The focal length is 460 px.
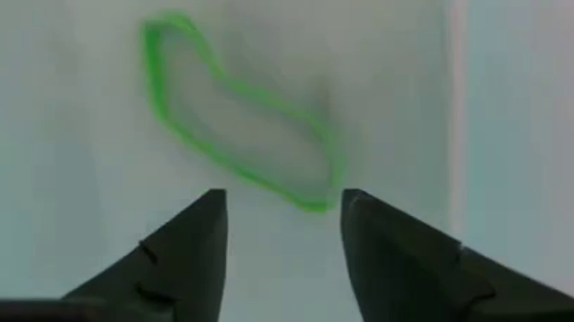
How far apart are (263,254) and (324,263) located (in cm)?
2.0

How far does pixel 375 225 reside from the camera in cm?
8.8

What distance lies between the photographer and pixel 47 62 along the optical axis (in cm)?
13.2

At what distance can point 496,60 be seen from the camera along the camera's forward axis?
13.4cm

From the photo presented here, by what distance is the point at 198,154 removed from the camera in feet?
0.462

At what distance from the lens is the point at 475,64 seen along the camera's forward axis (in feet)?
0.441

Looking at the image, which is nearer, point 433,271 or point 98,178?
point 433,271

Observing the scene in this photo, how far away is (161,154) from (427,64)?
8.4cm

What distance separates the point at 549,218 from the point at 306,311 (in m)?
0.080

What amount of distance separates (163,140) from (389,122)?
0.225ft

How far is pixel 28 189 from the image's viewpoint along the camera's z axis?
5.65 inches

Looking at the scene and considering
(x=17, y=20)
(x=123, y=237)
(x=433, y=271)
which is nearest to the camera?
(x=433, y=271)

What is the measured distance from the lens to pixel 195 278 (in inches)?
2.74

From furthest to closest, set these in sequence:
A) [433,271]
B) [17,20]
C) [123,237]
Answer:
1. [123,237]
2. [17,20]
3. [433,271]

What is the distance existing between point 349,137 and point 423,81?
2.6cm

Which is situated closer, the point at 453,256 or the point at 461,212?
the point at 453,256

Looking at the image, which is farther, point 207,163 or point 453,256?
point 207,163

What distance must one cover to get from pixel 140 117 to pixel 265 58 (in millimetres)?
42

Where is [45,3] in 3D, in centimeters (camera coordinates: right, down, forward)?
(-7.2, -4.7, 12.7)

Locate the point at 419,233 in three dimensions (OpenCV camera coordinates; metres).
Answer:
(0.023, 0.013, 0.084)

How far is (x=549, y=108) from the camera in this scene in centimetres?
13.8

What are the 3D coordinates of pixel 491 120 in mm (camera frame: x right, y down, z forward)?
(59, -12, 139)

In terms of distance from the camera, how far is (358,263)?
9.7 cm
